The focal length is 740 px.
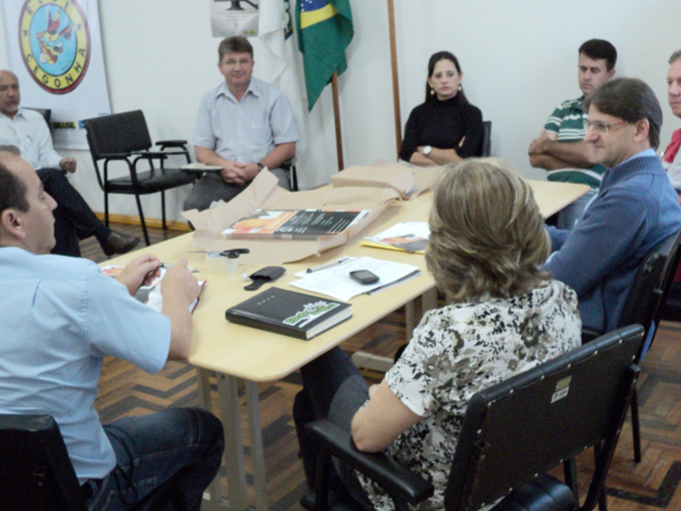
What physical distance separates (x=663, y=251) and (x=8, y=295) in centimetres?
151

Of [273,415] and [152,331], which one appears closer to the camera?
[152,331]

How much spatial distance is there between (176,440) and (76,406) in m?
0.31

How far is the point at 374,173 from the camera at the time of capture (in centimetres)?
303

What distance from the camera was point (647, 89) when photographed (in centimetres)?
215

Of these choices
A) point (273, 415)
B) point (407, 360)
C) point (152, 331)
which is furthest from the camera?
point (273, 415)

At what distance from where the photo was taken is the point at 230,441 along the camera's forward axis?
2.11 meters

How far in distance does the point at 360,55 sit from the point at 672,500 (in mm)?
3238

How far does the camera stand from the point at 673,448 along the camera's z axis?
247cm

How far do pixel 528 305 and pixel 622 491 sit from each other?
4.02ft

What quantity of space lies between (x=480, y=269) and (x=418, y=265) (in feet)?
2.66

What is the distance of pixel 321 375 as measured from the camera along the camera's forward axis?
175cm

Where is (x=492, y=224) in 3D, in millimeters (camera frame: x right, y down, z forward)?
(270, -55, 1314)

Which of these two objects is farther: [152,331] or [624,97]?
[624,97]

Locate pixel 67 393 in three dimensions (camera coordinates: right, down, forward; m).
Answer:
(-0.54, 0.27, 1.46)

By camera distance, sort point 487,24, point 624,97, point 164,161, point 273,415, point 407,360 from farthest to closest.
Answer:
point 164,161 > point 487,24 > point 273,415 > point 624,97 > point 407,360

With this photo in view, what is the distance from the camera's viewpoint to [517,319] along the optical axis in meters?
1.31

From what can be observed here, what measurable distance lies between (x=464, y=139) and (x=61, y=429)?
296cm

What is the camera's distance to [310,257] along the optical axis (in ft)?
7.41

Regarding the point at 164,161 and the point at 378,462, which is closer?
the point at 378,462

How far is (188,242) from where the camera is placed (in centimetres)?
254

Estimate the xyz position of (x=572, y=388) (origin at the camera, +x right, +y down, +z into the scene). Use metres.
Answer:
(0.40, 0.23, 1.29)

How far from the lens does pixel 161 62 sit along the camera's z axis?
5528mm
